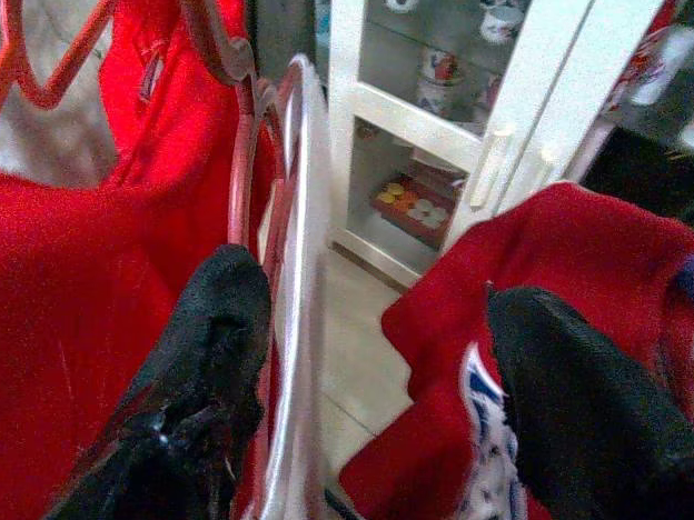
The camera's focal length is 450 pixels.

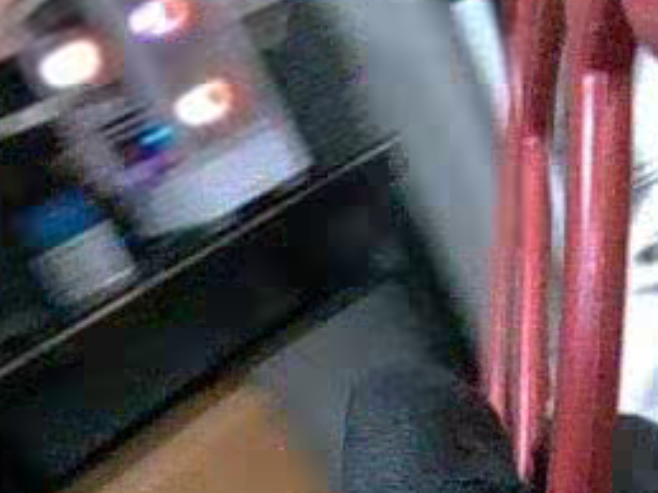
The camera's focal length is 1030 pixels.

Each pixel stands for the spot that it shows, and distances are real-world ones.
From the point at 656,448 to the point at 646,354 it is 17 inches.
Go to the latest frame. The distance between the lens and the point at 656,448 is 3 inches.
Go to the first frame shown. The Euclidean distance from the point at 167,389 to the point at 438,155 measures 31 inches.
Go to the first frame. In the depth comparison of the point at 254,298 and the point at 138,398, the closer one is the point at 138,398.
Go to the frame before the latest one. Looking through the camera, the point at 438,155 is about 31 inches away.
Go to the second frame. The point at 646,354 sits 19 inches from the camera.
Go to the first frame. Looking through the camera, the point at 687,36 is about 21 inches away.
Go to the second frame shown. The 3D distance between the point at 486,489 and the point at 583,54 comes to 1 inch.
